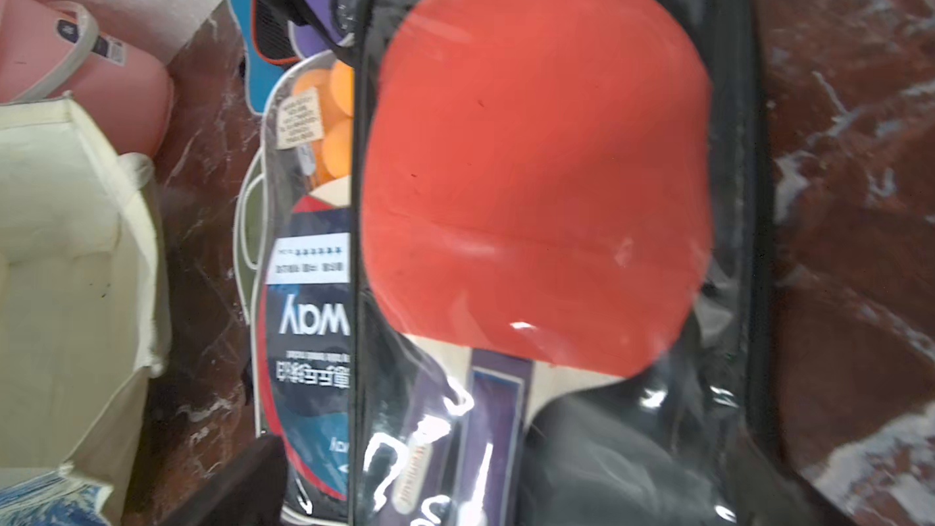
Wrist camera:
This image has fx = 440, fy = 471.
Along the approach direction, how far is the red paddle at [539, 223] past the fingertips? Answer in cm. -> 9.3 centimeters from the fingertips.
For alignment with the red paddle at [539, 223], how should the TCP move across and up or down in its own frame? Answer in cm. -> 1.3 centimeters to the right and 0.1 centimeters up in the end effector's frame.
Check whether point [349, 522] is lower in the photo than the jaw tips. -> Yes.
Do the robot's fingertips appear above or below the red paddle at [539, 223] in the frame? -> In the frame, the robot's fingertips are below the red paddle at [539, 223].
